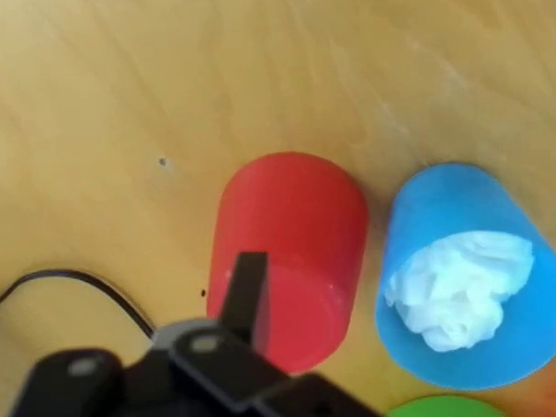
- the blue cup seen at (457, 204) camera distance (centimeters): 26.2
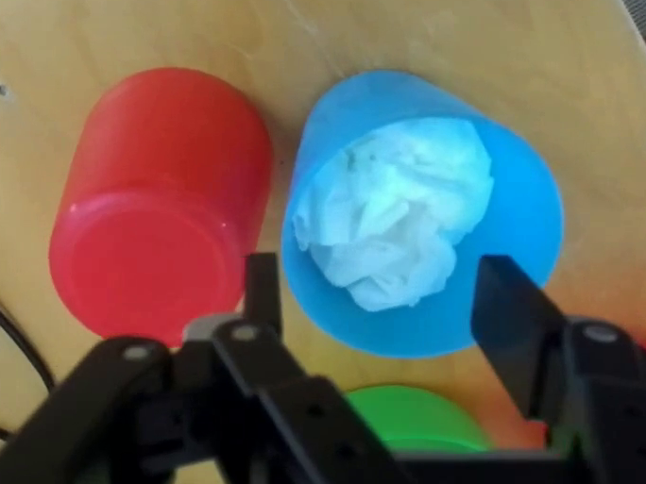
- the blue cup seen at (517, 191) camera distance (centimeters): 20.5
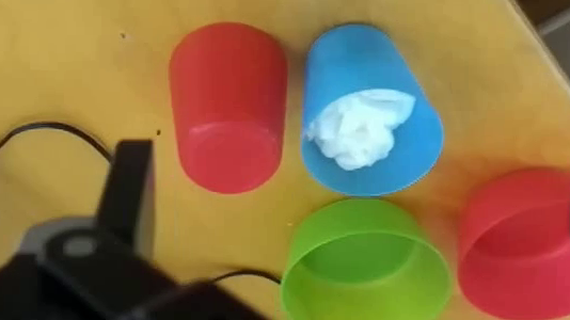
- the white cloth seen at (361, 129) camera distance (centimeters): 45.3
